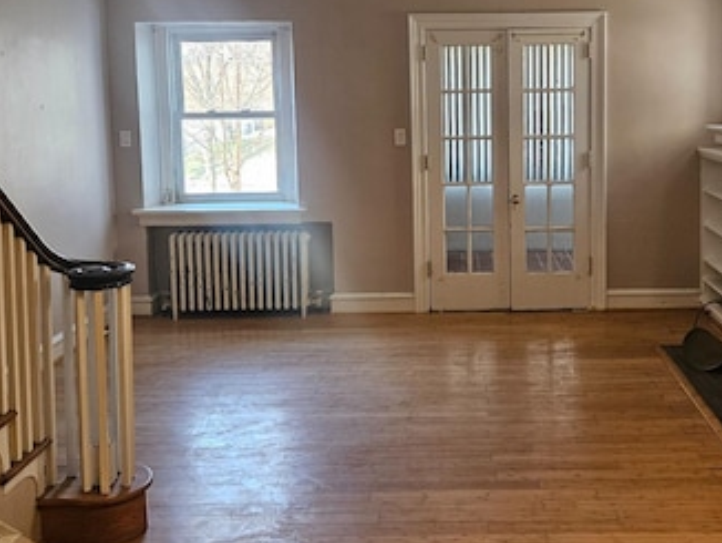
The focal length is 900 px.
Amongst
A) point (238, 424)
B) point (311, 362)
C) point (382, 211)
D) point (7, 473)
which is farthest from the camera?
point (382, 211)

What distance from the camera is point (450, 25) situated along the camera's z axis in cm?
616

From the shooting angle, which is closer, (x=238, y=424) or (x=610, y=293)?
(x=238, y=424)

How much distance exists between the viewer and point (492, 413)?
453 centimetres

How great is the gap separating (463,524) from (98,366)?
4.79ft

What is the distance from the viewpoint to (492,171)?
635 cm

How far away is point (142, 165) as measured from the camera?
21.6 ft

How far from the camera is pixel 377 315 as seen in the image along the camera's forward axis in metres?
6.58

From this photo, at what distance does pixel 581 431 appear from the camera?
4.23 meters

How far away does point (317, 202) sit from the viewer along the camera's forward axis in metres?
6.56

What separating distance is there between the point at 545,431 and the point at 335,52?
328cm

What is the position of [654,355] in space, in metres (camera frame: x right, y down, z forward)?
(1.76, 0.51, 5.31)

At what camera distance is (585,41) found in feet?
20.0

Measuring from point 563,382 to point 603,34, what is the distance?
8.51 ft

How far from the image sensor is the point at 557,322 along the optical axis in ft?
20.2

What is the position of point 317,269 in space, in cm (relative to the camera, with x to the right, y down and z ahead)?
(-31, -3, 669)

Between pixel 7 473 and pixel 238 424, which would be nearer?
pixel 7 473

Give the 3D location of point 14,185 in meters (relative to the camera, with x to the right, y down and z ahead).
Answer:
(-1.87, -0.48, 5.07)

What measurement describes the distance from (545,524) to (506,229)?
129 inches

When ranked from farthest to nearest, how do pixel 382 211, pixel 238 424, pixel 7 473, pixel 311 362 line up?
1. pixel 382 211
2. pixel 311 362
3. pixel 238 424
4. pixel 7 473

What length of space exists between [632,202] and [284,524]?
3.83m

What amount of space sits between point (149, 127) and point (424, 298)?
7.70ft
